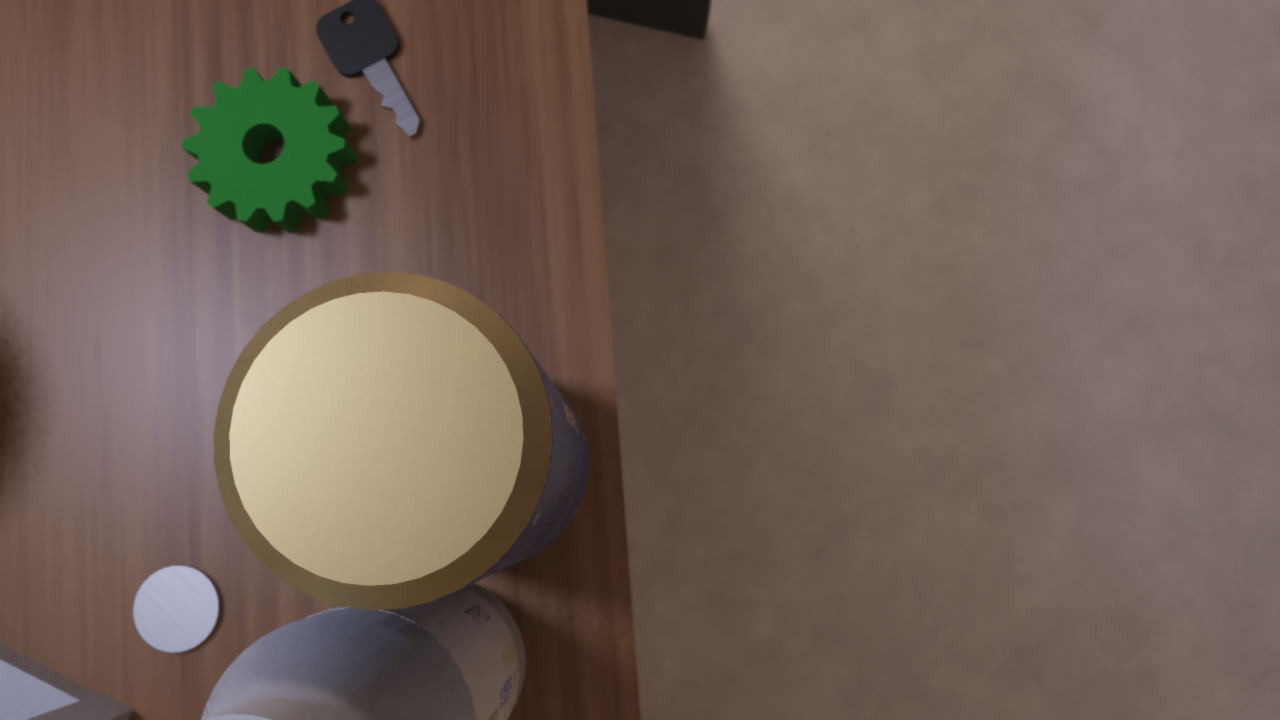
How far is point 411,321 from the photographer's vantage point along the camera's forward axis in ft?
0.550

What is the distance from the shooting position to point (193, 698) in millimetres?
290

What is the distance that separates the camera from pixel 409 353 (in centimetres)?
16.7

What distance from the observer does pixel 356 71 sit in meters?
0.310

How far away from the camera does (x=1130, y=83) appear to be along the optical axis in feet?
3.793

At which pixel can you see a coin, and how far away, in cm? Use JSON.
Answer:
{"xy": [177, 608], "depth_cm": 29.1}

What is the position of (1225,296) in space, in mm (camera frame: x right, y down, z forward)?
(610, -66, 1126)

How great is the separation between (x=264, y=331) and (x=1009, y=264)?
106.3 centimetres

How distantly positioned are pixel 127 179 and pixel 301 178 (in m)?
0.056

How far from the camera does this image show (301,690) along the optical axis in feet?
0.545

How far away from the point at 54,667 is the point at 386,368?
19.0cm

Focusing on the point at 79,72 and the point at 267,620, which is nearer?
the point at 267,620

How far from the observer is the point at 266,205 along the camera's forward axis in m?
0.294

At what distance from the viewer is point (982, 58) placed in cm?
116.0

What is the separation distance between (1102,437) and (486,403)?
1066 mm

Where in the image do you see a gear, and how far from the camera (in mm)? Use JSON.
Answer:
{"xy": [244, 140], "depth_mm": 298}

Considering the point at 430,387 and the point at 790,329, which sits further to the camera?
the point at 790,329

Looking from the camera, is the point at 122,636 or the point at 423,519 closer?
the point at 423,519

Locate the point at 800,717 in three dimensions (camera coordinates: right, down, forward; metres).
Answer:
(0.159, 0.354, 1.070)
